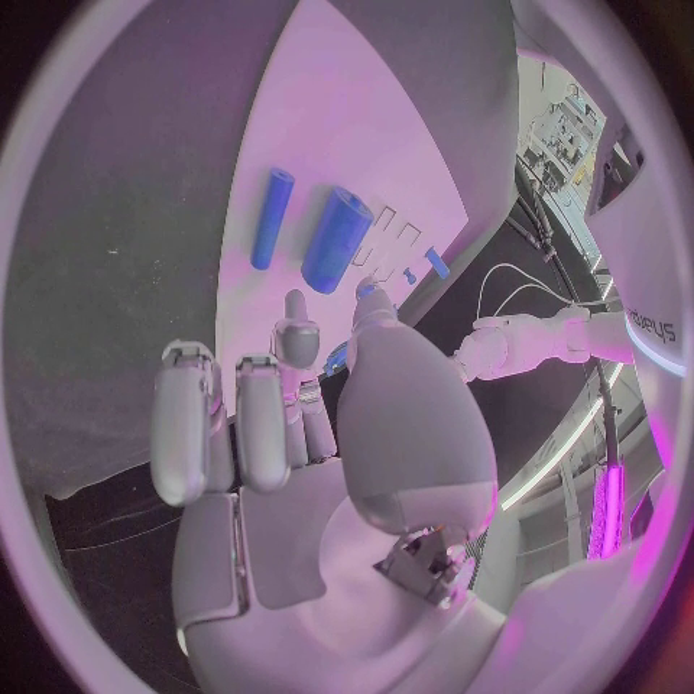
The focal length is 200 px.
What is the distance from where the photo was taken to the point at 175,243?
0.082 meters

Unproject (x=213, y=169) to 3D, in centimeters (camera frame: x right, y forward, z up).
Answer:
(-6.4, 7.1, 7.1)

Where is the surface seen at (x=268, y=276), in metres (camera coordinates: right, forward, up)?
(-0.058, 0.147, 0.044)

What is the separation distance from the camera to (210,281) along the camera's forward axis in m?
0.117

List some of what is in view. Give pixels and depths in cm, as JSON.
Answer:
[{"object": "thick blue cylinder", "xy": [334, 239], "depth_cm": 12.3}]

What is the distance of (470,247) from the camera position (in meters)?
0.462

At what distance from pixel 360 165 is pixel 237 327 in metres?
0.149

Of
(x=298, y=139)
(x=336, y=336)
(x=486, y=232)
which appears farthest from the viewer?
(x=486, y=232)

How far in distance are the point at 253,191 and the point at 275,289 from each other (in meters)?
0.078

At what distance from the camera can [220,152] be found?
0.220ft

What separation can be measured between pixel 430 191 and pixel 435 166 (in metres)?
0.027

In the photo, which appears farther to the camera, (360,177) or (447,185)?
(447,185)

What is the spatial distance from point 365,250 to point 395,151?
77 mm

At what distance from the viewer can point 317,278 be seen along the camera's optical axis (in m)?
0.142

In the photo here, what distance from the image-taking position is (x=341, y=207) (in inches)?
4.40

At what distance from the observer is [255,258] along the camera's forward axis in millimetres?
111

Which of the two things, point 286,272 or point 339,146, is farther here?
point 286,272

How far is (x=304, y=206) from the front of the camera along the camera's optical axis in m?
0.120
